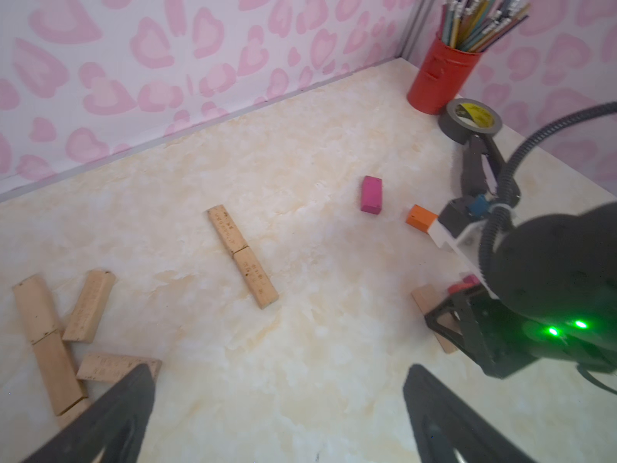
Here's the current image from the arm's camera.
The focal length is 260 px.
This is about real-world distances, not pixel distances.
how far is it the spot at pixel (196,32) to the spot at pixel (21,379)
Answer: Approx. 0.474m.
how far is it the spot at pixel (98,333) to the spot at pixel (196,310)
Answer: Approx. 0.108m.
how far is it the spot at pixel (144,280) to the spot at pixel (237,196)
Answer: Approx. 0.169m.
How far is the spot at pixel (237,196) from me, looking through this camera?
Answer: Approx. 0.393m.
Range to the spot at pixel (144,280)?
Answer: Approx. 0.304m.
